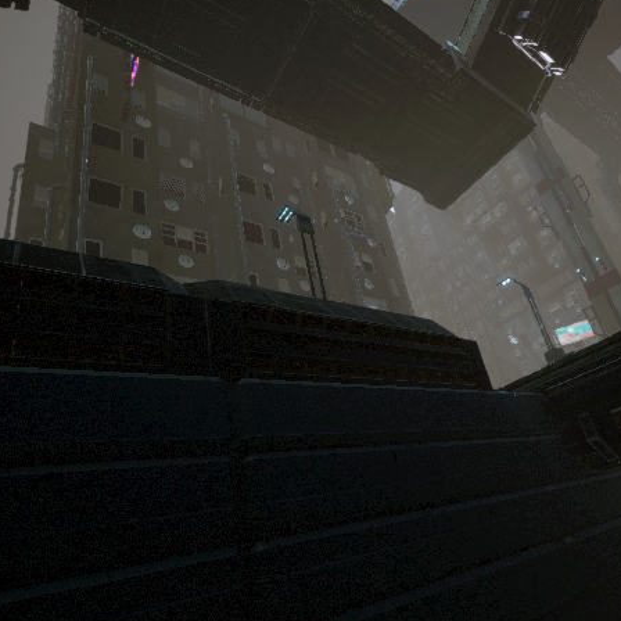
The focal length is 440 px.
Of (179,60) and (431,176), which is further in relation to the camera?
(431,176)

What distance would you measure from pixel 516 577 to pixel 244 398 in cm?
489

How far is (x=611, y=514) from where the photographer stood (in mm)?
8165

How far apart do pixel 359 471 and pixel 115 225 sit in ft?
50.1

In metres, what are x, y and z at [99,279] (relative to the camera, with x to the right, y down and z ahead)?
(-2.54, -0.35, 5.85)

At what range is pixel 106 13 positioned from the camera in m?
15.5

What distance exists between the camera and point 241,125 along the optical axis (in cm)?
2497

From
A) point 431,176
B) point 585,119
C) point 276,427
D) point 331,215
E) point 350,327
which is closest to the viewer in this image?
point 276,427

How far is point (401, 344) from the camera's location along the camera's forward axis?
8.09m

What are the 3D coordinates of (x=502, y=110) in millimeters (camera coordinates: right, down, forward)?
(8850, -9089, 20115)

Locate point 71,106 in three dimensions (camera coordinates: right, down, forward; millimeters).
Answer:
(-11315, -9726, 23885)

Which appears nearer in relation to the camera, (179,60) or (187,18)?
(187,18)

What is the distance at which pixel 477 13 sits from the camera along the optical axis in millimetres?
18735

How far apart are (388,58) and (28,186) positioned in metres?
16.6

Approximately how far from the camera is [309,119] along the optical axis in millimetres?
19510

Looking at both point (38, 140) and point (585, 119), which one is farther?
point (585, 119)

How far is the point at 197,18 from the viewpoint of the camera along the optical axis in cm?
1582

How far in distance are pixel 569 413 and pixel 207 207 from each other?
18896mm

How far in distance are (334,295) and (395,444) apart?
17513 millimetres

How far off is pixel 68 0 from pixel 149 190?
20.1 ft

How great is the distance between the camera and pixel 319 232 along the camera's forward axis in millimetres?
26023

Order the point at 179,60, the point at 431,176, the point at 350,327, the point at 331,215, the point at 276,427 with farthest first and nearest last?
the point at 331,215
the point at 431,176
the point at 179,60
the point at 350,327
the point at 276,427

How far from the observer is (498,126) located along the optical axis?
67.2 feet
